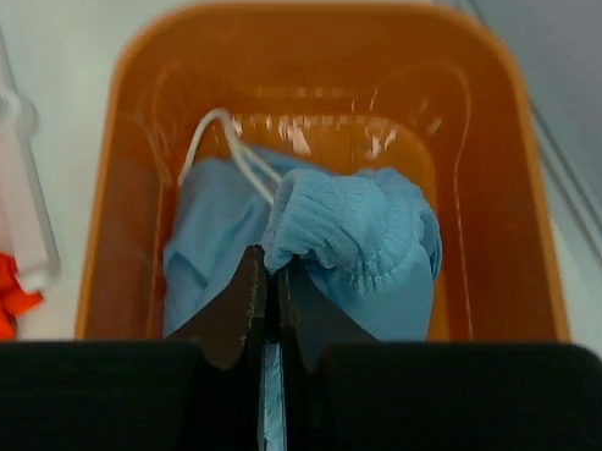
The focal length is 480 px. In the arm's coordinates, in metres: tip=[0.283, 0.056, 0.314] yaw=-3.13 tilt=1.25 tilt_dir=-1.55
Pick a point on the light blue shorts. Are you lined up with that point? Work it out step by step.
Light blue shorts: at (353, 219)
Spot straight below the gripper: (272, 259)
Error right in the image ≈ 0.023 m
Error up in the image ≈ 0.005 m
Image right, in the arm's axes = (cos(yaw), sin(yaw)) = (cos(-3.13), sin(-3.13)) = (-1.000, -0.012)
Image up, in the arm's axes = (-sin(yaw), cos(yaw)) = (0.012, -1.000)
Move = error right · image right + error up · image up = 0.023 · (-1.000, -0.012) + 0.005 · (0.012, -1.000) = (-0.023, -0.005) m
New position = tip + move = (0.283, 0.056) + (-0.023, -0.005) = (0.260, 0.051) m
Distance to move = √((-0.023)² + (-0.005)²) = 0.024 m
Lined up (within 0.02 m)? 0.024 ≥ 0.02, so no
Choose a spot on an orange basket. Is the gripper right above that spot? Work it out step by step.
Orange basket: at (310, 15)
Spot straight below the gripper: (272, 259)
Error right in the image ≈ 0.020 m
Error up in the image ≈ 0.208 m
Image right, in the arm's axes = (cos(yaw), sin(yaw)) = (cos(-3.13), sin(-3.13)) = (-1.000, -0.012)
Image up, in the arm's axes = (-sin(yaw), cos(yaw)) = (0.012, -1.000)
Move = error right · image right + error up · image up = 0.020 · (-1.000, -0.012) + 0.208 · (0.012, -1.000) = (-0.018, -0.208) m
New position = tip + move = (0.283, 0.056) + (-0.018, -0.208) = (0.265, -0.152) m
Distance to move = √((-0.018)² + (-0.208)²) = 0.209 m
Lined up (within 0.02 m)? 0.209 ≥ 0.02, so no
